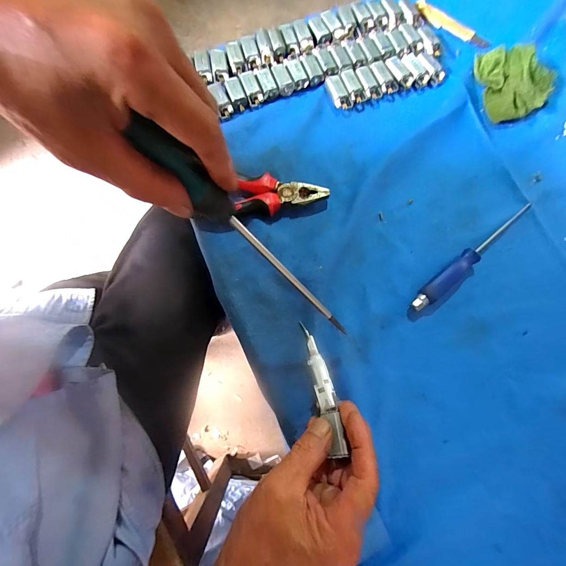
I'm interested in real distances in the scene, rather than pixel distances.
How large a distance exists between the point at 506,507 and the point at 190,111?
1.277 feet

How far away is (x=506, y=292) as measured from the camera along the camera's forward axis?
33.3 cm

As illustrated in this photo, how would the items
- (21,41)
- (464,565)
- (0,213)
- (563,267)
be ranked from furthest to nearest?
(0,213)
(563,267)
(464,565)
(21,41)

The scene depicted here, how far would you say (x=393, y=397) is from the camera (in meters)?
0.297

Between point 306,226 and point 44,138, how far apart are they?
239 mm

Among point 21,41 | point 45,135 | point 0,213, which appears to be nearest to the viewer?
point 21,41

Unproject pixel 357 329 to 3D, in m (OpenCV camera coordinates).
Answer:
(0.075, 0.047, 0.315)

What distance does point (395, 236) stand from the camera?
34.8 centimetres

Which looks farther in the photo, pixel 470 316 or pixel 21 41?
pixel 470 316

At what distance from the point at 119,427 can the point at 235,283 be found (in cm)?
18.5

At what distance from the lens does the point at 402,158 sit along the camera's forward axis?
1.192 feet

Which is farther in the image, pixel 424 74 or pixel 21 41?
pixel 424 74

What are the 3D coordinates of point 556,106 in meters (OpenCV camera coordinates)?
(0.346, -0.223, 0.393)

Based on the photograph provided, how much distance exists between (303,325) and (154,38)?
24.4cm

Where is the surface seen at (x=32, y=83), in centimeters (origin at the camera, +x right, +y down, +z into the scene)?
(-10.3, -8.2, 12.8)

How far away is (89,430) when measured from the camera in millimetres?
297

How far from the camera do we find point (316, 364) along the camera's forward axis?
0.936ft

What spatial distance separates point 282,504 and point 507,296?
30.2cm

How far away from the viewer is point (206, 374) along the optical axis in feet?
2.962

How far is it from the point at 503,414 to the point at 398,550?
0.155 metres

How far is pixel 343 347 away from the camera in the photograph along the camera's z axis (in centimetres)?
30.8

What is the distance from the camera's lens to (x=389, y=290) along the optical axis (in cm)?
32.9

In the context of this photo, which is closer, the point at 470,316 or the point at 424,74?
the point at 470,316
